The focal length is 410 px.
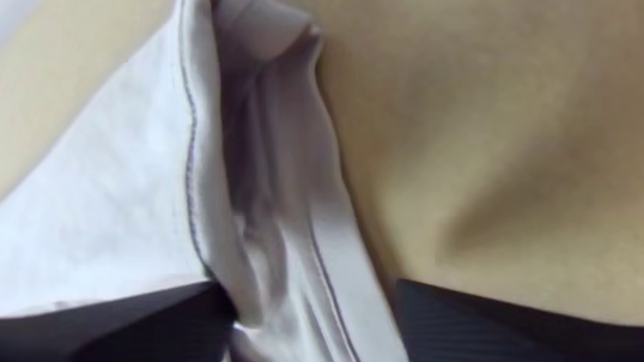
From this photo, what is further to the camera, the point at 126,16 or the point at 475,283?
the point at 126,16

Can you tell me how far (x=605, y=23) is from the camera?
10.5 cm

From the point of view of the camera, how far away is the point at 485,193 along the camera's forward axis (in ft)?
0.392

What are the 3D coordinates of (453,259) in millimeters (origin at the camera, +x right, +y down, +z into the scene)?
(41, 24, 122)

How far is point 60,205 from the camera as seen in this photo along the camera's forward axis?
18.3 centimetres

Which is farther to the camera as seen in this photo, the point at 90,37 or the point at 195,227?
the point at 90,37

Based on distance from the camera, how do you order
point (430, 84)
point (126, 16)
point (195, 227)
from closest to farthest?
point (195, 227) → point (430, 84) → point (126, 16)

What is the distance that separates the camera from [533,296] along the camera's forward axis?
111 mm

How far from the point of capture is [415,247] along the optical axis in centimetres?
12.7

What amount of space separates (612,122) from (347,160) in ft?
0.292

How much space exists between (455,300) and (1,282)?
286 millimetres

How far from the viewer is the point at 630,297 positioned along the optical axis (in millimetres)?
97

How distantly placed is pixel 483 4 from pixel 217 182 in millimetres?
103

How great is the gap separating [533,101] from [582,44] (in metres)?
0.027

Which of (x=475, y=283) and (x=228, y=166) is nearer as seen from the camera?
(x=475, y=283)

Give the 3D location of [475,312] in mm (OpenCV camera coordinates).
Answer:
(28, 24, 68)

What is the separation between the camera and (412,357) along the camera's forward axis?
0.323ft

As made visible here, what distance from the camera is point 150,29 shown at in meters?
0.184

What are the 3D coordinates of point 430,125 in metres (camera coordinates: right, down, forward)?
(0.035, -0.018, 0.128)

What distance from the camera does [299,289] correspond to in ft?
0.463

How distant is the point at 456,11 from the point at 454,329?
0.338 feet

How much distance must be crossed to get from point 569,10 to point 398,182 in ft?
0.275

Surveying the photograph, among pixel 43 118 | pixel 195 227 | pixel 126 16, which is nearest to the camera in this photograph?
pixel 195 227
